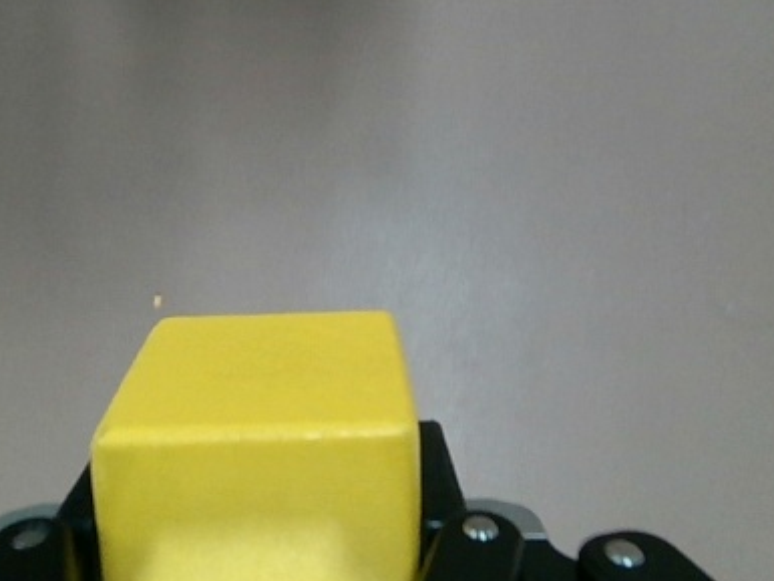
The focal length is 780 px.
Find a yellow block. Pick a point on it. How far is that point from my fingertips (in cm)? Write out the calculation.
Where the fingertips would meet: at (275, 459), depth ≈ 16.4 cm
Yellow block: at (256, 453), depth ≈ 11.8 cm
Ahead = object depth − fingertip depth = 11.8 − 16.4 = -4.6 cm
Right of the fingertips ≈ 0.0 cm
Down from the fingertips ≈ -1.8 cm
Distance = √(ahead² + right² + down²) = √((-4.6)² + 0.0² + (-1.8)²) = 4.9 cm
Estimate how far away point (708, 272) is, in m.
0.395
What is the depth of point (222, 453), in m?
0.118
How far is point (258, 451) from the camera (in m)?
0.118
